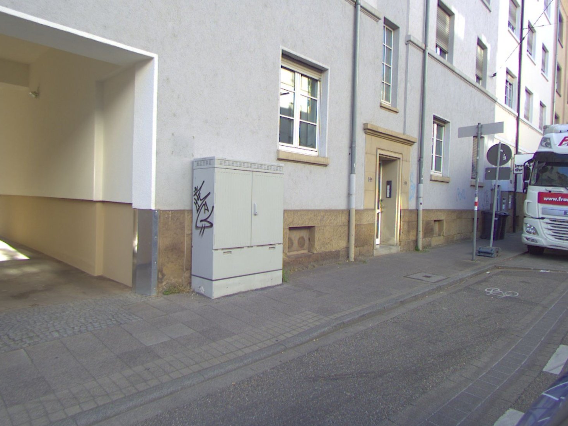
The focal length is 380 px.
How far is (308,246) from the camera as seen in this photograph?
7.76 meters

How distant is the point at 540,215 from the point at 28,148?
13531 millimetres

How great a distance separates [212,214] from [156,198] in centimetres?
77

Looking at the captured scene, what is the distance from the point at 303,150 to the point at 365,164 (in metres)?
2.00

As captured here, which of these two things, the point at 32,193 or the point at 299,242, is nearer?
the point at 299,242

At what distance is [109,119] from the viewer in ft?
19.1

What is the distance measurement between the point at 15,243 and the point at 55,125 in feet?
11.9

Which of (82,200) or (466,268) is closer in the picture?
(82,200)

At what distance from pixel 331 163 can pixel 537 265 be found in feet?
18.0

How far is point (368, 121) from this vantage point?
8815mm

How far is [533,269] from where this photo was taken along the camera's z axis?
9164 millimetres

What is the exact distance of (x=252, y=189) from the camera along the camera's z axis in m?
5.56

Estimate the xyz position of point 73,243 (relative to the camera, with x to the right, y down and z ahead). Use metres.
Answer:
(-3.87, 0.54, 6.75)

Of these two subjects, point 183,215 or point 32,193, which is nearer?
point 183,215

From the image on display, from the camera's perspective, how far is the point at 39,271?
6.00m

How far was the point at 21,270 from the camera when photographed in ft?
19.7

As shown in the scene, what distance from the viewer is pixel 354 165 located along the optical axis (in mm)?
8444

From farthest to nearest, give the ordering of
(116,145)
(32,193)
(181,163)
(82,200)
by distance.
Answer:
(32,193) > (82,200) > (116,145) > (181,163)

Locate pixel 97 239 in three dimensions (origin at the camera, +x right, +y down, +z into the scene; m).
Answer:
(-3.07, 0.42, 6.07)

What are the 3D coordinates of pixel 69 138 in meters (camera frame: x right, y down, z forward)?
(-3.93, -1.32, 6.66)

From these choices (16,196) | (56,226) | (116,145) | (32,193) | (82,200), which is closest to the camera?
(116,145)

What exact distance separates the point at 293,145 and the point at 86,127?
145 inches

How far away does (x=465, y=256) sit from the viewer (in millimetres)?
9923
